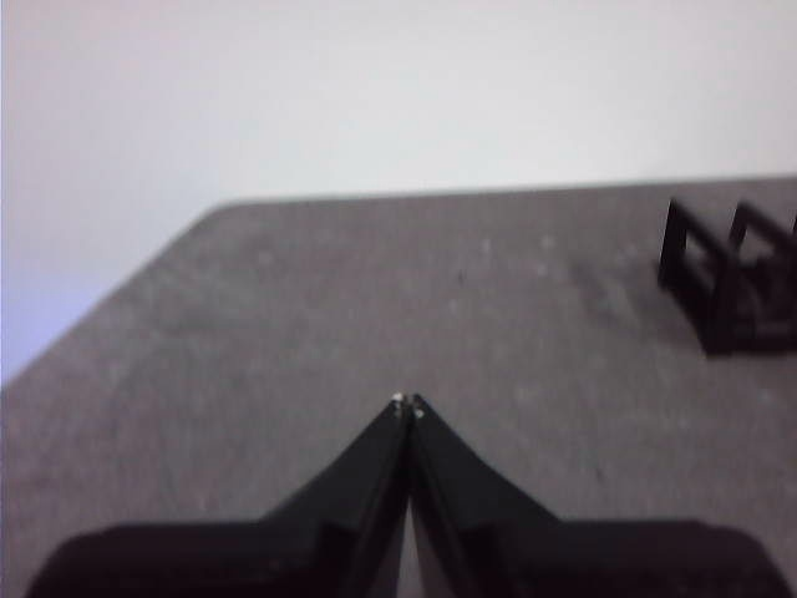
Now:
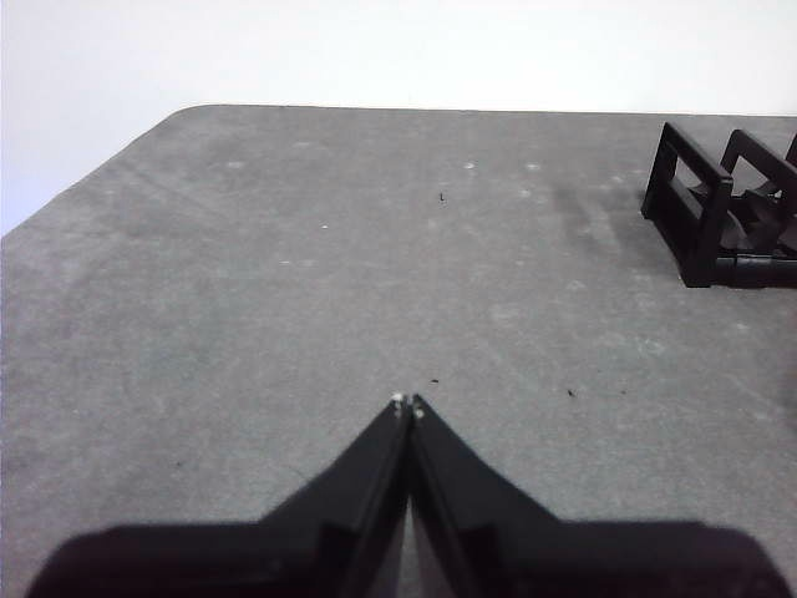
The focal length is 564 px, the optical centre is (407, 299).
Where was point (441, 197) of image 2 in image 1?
[460, 278]
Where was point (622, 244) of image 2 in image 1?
[640, 317]
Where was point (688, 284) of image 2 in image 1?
[708, 354]
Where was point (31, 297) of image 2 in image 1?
[80, 399]
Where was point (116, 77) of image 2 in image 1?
[155, 183]
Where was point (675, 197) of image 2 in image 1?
[688, 269]
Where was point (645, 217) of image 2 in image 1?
[662, 287]
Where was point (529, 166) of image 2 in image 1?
[545, 242]
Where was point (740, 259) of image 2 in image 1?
[758, 327]
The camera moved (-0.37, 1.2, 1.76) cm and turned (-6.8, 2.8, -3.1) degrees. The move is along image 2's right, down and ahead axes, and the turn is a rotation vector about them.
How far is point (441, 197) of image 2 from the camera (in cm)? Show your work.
Match in image 1: (460, 278)
Lens distortion: small
Without the rotation = (460, 278) rotated by (6.8, -2.8, 3.1) degrees = (436, 213)
Parallax in y = 213 - 197 = 16 px
Pixels from centre = 213 - 299 = -86 px
Depth = (focal length * move down - pixels from centre * move ahead) / parallax = (564 * 1.2 - (-86) * 1.76) / 16 = (676.8 - (-151.36)) / 16 = 828.16 / 16 = 51.8 cm
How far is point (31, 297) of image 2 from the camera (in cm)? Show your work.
Match in image 1: (80, 399)
Lens distortion: small
Without the rotation = (80, 399) rotated by (6.8, -2.8, 3.1) degrees = (43, 314)
Parallax in y = 314 - 297 = 17 px
Pixels from centre = 314 - 299 = 15 px
Depth = (focal length * move down - pixels from centre * move ahead) / parallax = (564 * 1.2 - 15 * 1.76) / 17 = (676.8 - 26.4) / 17 = 650.4 / 17 = 38.3 cm
